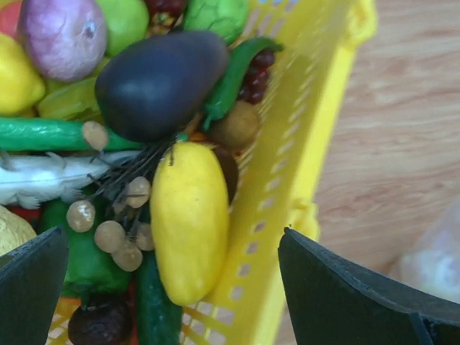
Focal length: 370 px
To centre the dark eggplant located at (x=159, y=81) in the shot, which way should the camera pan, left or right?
Left.
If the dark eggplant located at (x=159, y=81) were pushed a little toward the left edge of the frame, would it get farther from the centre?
Yes.
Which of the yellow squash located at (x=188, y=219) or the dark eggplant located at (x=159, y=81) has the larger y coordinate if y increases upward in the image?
The dark eggplant.
